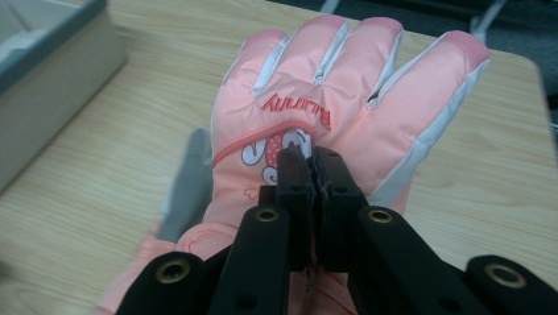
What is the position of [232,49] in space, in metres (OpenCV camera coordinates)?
(-0.064, -0.149, 0.394)

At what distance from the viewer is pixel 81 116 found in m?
0.321

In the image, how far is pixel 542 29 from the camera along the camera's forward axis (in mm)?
1456

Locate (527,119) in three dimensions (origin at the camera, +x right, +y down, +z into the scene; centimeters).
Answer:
(29.2, -4.5, 33.7)

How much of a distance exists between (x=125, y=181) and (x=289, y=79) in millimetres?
221

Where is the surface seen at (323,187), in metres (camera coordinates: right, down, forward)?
(0.013, 0.009, 0.084)

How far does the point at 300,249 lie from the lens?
0.079 metres

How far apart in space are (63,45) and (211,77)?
0.152 meters

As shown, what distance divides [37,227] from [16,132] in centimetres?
9.0

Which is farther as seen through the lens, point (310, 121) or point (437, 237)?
point (437, 237)

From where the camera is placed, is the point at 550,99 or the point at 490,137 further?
the point at 550,99

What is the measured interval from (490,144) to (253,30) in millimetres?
335

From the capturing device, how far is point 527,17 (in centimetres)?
151.1

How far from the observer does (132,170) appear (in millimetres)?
285

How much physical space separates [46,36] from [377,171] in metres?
0.314

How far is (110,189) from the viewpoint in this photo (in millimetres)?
273

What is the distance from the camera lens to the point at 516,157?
1.005ft

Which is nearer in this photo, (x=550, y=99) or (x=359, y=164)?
(x=359, y=164)

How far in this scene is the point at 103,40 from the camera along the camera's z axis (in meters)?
0.323

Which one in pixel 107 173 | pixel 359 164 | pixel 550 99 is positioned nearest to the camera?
pixel 359 164

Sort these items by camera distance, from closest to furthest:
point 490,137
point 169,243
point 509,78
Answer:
1. point 169,243
2. point 490,137
3. point 509,78

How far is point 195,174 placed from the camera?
0.935 ft

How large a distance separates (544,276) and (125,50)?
20.28 inches
